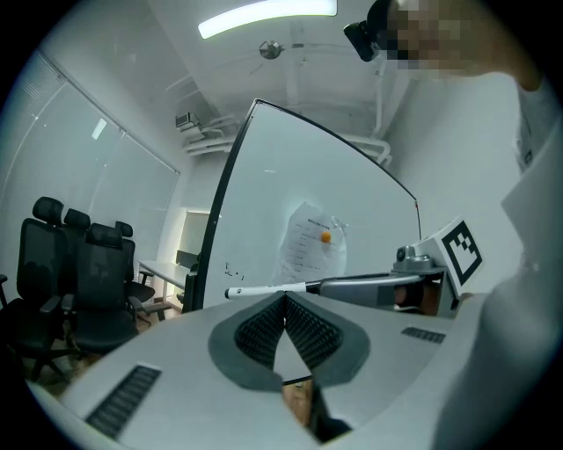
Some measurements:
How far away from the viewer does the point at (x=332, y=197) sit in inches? Close to 15.3 inches.
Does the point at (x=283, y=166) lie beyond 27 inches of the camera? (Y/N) N
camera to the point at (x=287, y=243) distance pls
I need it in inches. 12.3 inches, roughly.
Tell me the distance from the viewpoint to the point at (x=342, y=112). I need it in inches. It's roughly 67.1 inches from the lens.
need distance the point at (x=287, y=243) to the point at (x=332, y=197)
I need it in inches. Around 8.1 inches, point to point.
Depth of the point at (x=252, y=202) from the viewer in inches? It's roughly 11.8 inches from the lens.
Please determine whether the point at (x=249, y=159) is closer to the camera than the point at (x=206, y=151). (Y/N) Y
